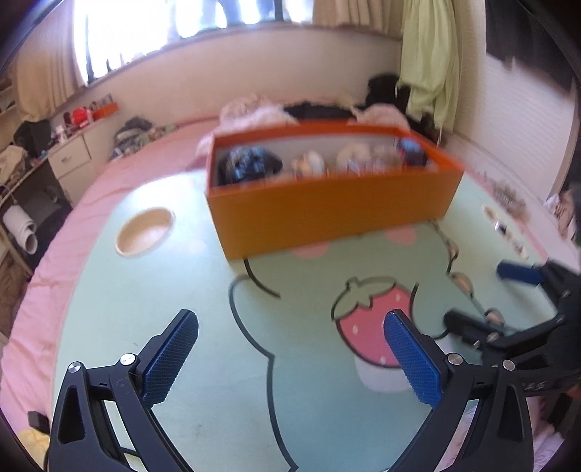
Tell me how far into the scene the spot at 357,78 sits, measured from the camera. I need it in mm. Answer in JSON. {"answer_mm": 1034}
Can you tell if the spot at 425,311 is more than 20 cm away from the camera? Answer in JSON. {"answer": false}
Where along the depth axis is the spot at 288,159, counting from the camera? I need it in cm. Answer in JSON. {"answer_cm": 24.8}
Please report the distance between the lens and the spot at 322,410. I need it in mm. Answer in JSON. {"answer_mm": 102}
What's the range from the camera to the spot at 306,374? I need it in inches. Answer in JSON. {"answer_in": 4.7}
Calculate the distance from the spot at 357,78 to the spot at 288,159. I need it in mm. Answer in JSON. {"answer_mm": 1280}
